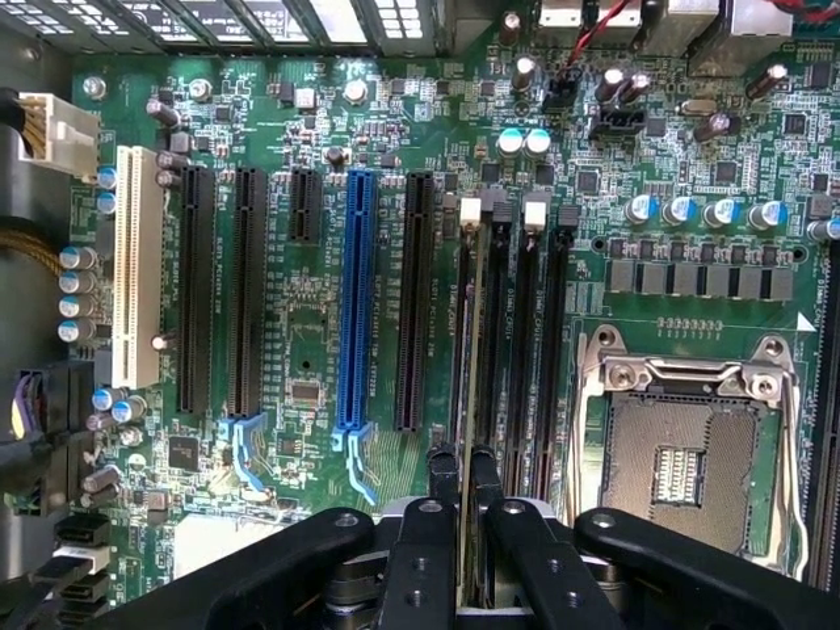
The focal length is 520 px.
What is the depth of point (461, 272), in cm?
18.1
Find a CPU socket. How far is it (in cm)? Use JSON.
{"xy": [683, 453], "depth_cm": 17.8}
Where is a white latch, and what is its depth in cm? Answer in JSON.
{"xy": [471, 209], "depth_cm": 16.5}
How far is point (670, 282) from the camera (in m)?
0.172
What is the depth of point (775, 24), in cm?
14.3
